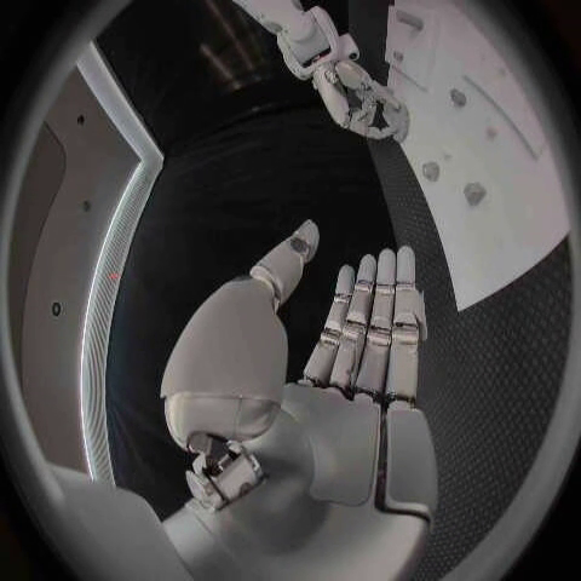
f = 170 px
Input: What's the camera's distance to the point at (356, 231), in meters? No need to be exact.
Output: Around 0.69 meters
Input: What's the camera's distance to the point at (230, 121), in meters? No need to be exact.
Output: Around 1.19 meters
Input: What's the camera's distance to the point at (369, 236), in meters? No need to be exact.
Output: Around 0.67 meters
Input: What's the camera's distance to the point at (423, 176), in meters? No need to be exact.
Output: Around 0.18 meters
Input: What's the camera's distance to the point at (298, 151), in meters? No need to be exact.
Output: Around 0.90 meters
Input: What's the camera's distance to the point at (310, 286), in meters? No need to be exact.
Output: Around 0.65 meters
